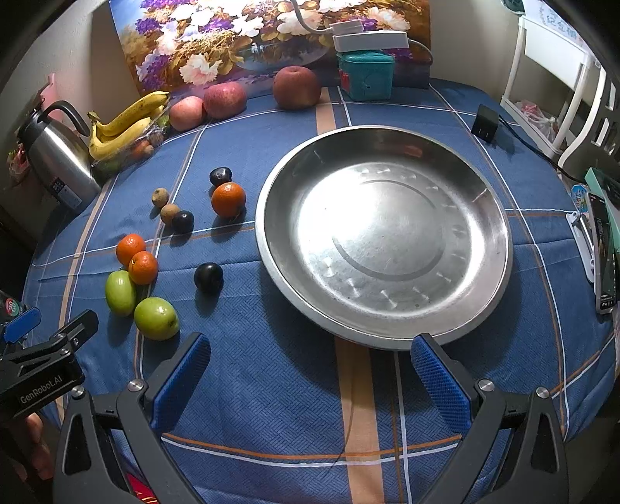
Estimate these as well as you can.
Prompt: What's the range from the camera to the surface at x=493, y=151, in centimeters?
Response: 24.6 cm

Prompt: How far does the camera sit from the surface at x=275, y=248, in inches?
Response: 7.5 in

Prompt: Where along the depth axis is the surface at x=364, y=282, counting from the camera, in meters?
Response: 0.194 m

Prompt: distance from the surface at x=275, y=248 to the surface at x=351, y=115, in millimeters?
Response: 251 mm

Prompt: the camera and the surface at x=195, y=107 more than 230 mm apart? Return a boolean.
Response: true

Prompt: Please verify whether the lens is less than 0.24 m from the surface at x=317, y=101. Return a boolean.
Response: false

